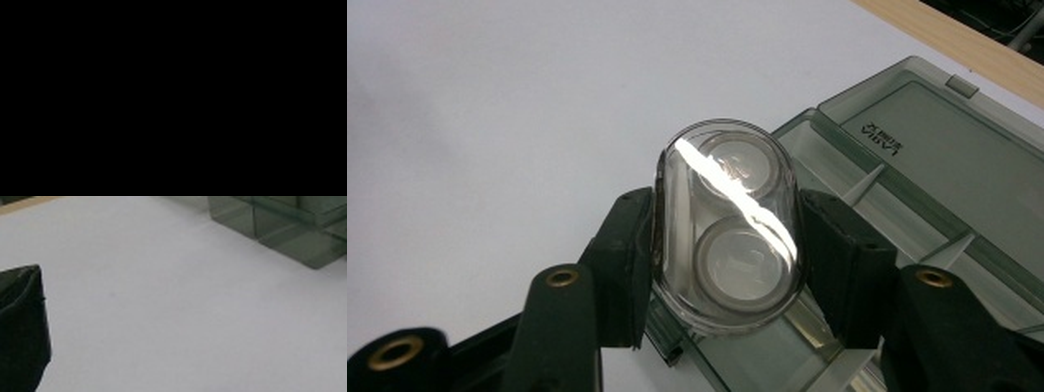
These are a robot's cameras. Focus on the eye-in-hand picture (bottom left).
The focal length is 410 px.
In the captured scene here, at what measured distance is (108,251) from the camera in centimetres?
34.0

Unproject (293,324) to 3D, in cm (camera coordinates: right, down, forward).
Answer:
(6.9, 1.8, 23.0)

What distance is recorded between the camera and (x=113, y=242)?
1.156 feet

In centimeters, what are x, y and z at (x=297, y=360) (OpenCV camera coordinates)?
(6.4, 3.4, 20.6)

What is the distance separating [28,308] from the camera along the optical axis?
0.085 metres

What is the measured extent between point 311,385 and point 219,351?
0.171 ft

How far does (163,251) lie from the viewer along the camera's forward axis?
0.327 meters

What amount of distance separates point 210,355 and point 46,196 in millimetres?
350

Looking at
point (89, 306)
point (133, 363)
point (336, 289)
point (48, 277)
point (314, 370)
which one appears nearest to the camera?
point (314, 370)

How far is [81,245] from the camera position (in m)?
0.356

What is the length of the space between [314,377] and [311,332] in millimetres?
34

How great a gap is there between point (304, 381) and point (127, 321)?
11.3 centimetres

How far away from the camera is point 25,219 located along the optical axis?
0.424m

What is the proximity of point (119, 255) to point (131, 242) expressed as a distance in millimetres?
22

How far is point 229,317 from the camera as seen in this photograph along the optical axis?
0.244m

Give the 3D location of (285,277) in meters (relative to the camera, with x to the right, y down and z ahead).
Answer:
(0.076, -0.011, 0.270)

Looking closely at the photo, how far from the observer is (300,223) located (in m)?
0.262

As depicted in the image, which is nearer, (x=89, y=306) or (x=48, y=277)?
(x=89, y=306)

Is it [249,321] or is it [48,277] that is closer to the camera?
[249,321]

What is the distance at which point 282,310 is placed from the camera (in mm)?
242

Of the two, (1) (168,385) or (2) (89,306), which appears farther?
(2) (89,306)

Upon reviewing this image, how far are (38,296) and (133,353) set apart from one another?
0.145 m

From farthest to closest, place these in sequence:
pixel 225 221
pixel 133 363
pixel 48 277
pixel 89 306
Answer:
pixel 225 221 → pixel 48 277 → pixel 89 306 → pixel 133 363
